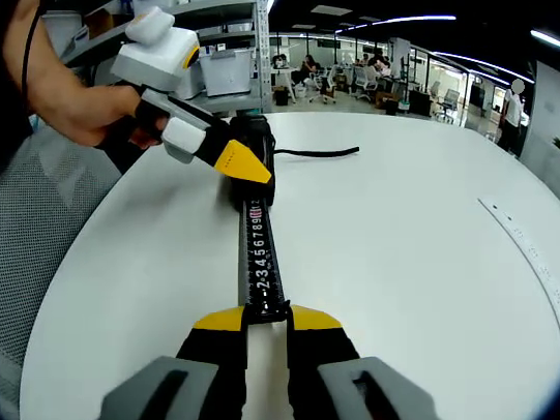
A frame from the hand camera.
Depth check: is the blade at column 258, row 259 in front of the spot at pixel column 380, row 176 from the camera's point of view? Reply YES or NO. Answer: YES.
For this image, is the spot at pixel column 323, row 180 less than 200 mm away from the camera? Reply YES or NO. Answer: NO.
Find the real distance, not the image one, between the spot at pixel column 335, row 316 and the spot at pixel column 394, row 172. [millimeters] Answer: 240
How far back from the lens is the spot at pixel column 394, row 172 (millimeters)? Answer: 290
